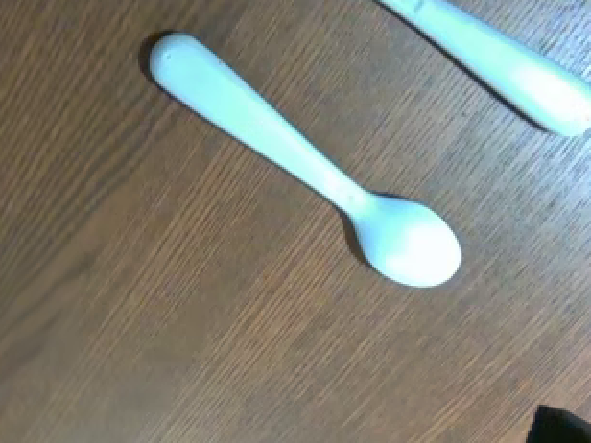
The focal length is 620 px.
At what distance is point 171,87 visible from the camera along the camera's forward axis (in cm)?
23.5

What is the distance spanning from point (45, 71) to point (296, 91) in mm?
99

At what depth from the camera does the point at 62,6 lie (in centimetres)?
22.5

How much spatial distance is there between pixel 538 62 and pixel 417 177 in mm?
61

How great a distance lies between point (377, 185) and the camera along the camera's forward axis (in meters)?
0.268

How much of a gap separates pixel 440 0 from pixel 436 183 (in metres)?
0.073

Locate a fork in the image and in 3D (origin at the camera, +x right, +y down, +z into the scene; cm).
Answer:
(423, 6), at (4.6, -8.0, 24.0)

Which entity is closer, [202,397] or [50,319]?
[50,319]

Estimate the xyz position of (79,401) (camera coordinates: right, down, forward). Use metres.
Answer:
(-0.103, 0.086, 0.286)

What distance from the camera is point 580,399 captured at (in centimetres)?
32.2

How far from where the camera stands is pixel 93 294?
0.878 ft

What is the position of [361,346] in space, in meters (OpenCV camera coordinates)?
(0.029, 0.057, 0.295)

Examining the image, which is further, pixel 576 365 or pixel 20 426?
pixel 576 365

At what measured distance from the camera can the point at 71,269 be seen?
262 millimetres

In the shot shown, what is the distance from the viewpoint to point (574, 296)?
301mm

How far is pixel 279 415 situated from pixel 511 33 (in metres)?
0.195

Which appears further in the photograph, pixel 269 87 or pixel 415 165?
pixel 415 165

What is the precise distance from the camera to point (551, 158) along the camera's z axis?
0.902 feet
